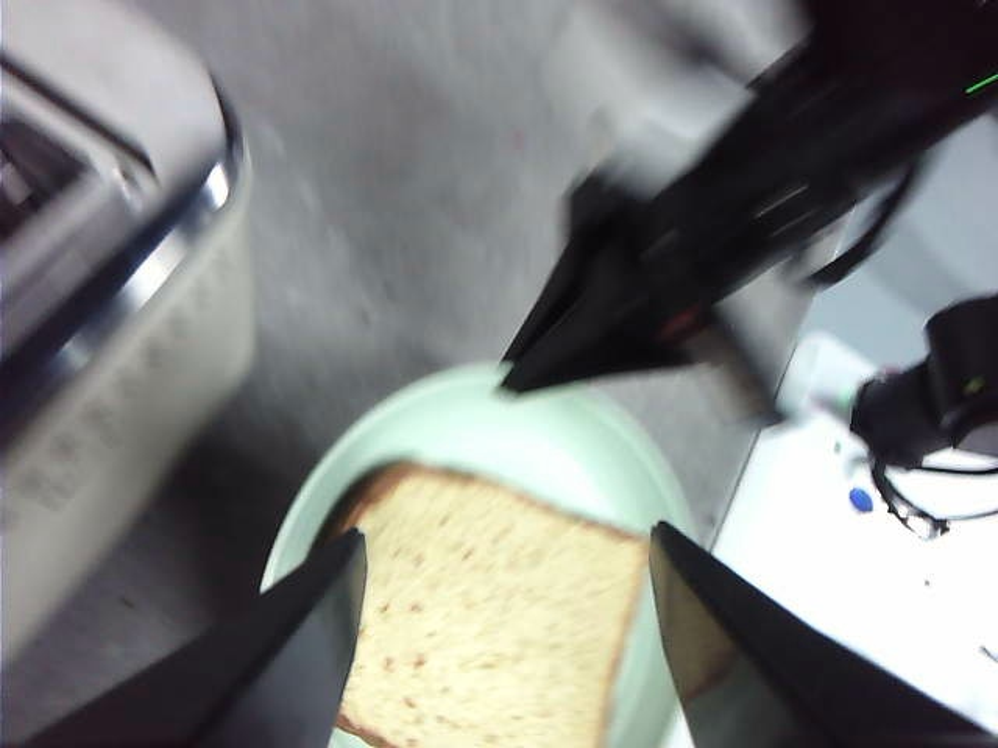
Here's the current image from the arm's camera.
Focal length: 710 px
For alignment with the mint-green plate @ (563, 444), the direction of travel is right.
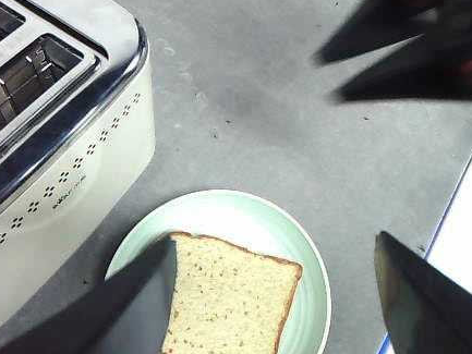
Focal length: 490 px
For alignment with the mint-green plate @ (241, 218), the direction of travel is left.
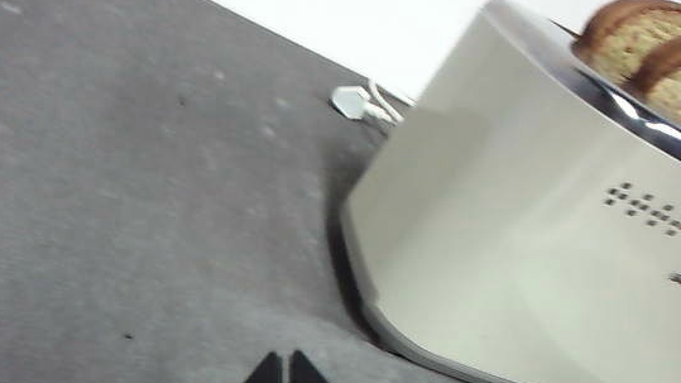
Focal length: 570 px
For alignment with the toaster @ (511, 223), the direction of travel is right.
